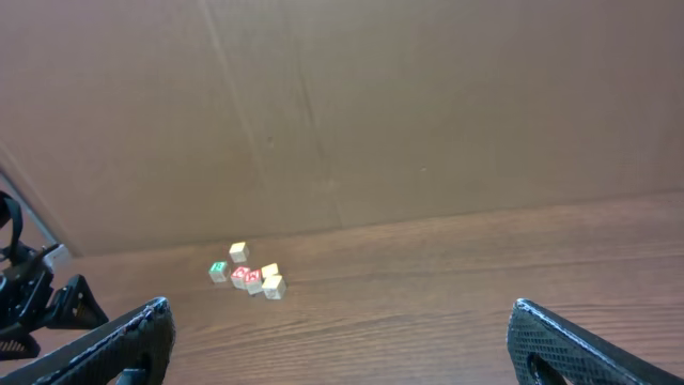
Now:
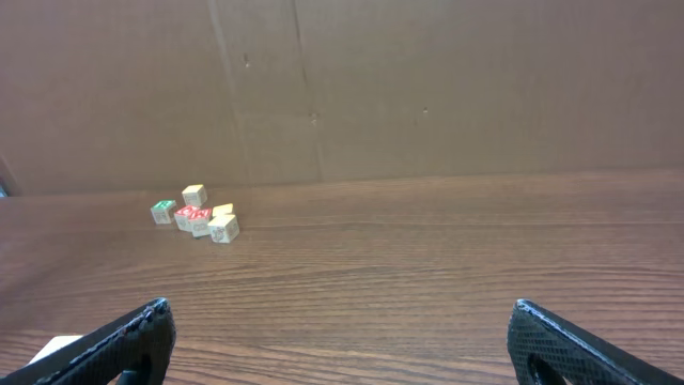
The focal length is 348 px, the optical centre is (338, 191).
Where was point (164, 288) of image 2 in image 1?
[241, 345]
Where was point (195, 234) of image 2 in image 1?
[250, 292]
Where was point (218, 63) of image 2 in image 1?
[247, 144]
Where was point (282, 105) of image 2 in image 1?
[304, 172]
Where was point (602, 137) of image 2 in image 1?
[569, 178]
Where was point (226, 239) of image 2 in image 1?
[277, 296]
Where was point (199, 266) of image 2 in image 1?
[262, 324]
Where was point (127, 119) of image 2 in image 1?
[171, 190]
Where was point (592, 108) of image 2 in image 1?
[559, 158]
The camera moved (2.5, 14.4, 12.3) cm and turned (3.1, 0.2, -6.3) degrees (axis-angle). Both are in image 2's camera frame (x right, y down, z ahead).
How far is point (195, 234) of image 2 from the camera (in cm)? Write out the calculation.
In image 1: (250, 292)
Lens distortion: small
With the camera's turn undone = (250, 292) rotated by (-3.1, -0.2, 6.3) degrees = (235, 302)
Parallax in y = 302 - 234 = 68 px
Pixels from centre = 302 - 191 = 111 px
Depth = (focal length * move down - pixels from centre * move ahead) / parallax = (348 * 14.4 - 111 * 12.3) / 68 = (5011.2 - 1365.3) / 68 = 3645.9 / 68 = 53.6 cm
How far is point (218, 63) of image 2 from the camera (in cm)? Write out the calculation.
In image 1: (247, 144)
Lens distortion: small
With the camera's turn undone = (247, 144) rotated by (-3.1, -0.2, 6.3) degrees = (251, 153)
Parallax in y = 153 - 63 = 90 px
Pixels from centre = 153 - 191 = -38 px
Depth = (focal length * move down - pixels from centre * move ahead) / parallax = (348 * 14.4 - (-38) * 12.3) / 90 = (5011.2 - (-467.4)) / 90 = 5478.6 / 90 = 60.9 cm
